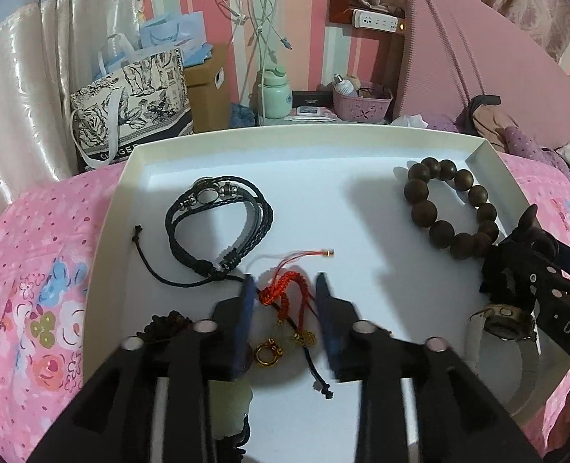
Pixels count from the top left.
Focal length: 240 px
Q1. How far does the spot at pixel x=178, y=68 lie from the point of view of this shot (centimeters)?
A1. 36.0 centimeters.

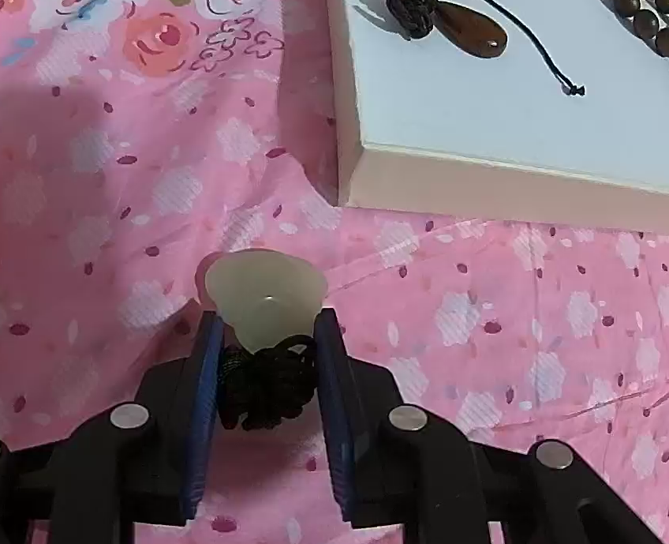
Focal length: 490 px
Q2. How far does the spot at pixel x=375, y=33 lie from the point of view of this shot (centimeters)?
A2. 19.1 centimeters.

